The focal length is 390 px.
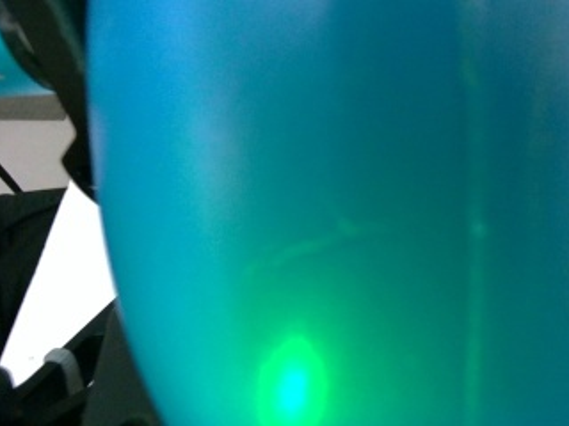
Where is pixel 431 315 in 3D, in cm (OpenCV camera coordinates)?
(1.4, 1.0, 3.5)

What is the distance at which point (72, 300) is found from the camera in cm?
22.0

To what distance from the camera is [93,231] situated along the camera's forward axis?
0.243 metres

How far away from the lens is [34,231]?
0.285 metres

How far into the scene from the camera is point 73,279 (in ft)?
0.744

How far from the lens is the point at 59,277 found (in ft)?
0.749

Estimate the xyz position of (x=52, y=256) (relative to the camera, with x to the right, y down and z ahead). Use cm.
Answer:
(-13.8, 2.6, 23.7)

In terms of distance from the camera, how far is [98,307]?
0.216 m

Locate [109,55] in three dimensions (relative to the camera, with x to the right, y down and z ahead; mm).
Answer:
(-17, -15, 39)

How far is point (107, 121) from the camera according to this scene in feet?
0.134

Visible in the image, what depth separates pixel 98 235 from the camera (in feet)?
0.793

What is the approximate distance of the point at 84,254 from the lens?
0.235 m
